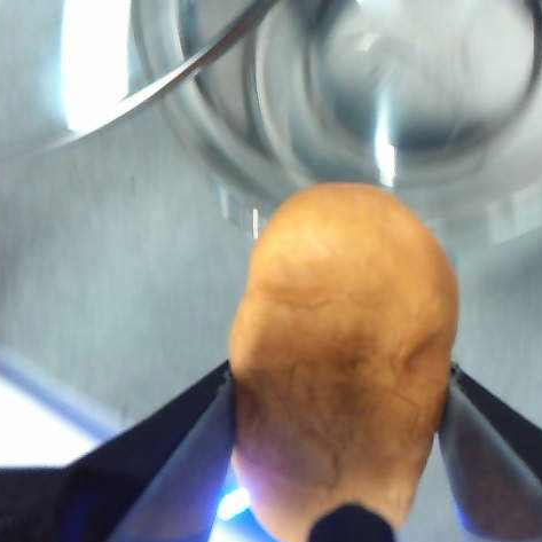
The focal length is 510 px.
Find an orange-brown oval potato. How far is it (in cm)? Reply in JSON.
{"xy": [344, 327], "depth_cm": 10.3}
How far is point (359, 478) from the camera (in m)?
0.11
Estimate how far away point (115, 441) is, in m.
0.09
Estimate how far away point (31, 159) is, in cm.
40.1
